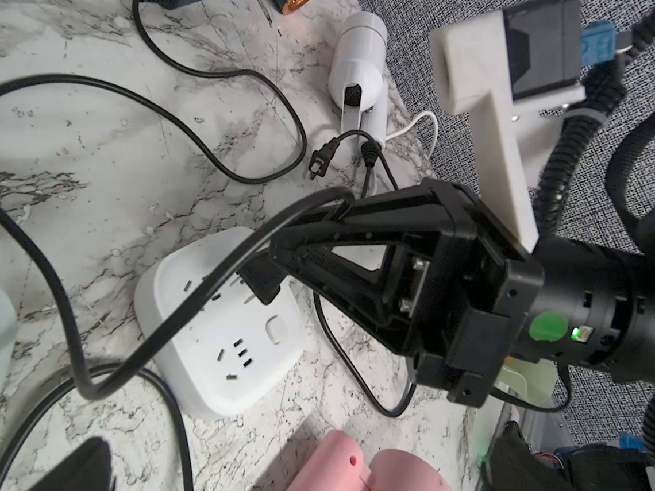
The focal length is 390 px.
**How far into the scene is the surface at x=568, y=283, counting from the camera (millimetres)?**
163 millimetres.

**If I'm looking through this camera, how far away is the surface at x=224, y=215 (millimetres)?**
285 millimetres.

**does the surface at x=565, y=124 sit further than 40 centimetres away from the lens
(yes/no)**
No.

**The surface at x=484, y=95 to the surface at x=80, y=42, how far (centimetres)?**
24.8 centimetres.

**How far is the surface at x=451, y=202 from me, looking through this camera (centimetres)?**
16.8 centimetres.

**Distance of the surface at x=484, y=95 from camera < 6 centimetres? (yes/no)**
No.

